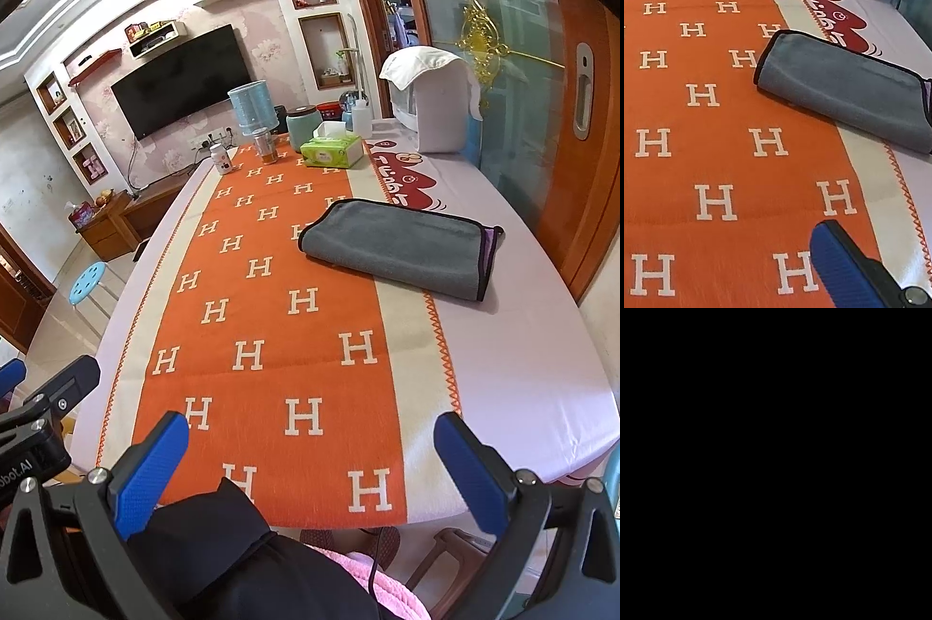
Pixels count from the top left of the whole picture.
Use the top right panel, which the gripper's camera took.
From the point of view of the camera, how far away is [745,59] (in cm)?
54.1

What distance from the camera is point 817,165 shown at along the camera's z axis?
0.436 m

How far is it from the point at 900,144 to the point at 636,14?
0.536m

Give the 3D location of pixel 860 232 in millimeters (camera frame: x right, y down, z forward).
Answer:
(103, 93, 392)

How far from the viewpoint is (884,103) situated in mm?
517

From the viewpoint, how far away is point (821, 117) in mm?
489

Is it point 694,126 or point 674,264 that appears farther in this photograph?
point 694,126

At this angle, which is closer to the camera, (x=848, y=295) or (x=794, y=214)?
(x=848, y=295)

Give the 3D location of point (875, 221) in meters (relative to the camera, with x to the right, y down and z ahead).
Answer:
(0.125, 0.082, 0.404)

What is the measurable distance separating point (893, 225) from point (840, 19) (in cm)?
45.9

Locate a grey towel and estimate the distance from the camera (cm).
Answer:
(849, 89), 52.1 cm

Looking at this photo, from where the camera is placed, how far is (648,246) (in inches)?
12.96

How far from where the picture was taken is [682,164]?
1.308ft

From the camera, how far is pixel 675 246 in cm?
33.6

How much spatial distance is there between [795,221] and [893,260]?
13.3 centimetres

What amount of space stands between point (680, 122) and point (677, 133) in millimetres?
20

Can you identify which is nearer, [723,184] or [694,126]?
[723,184]

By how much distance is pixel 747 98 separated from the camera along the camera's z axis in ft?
1.592
